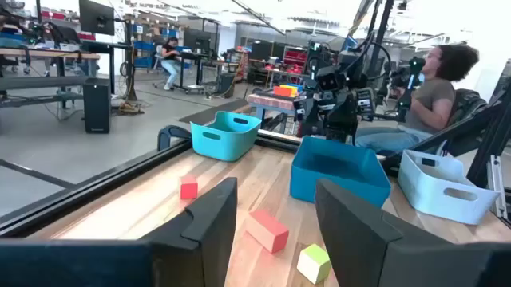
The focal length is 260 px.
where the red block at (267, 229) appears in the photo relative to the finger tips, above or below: below
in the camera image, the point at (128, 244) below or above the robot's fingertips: below
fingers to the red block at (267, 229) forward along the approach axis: 19.4 centimetres
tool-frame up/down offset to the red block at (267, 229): down: 17.2 centimetres
